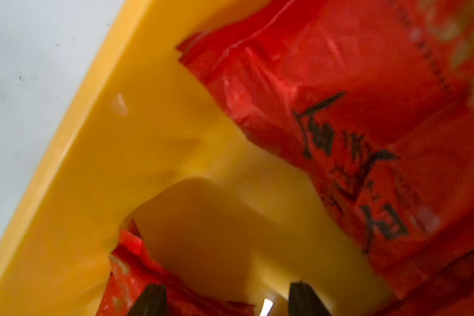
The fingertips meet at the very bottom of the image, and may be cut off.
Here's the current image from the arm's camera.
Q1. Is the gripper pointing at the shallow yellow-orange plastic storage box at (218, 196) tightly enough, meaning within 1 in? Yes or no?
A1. yes

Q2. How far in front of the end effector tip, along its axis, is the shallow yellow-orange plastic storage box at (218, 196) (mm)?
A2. 33

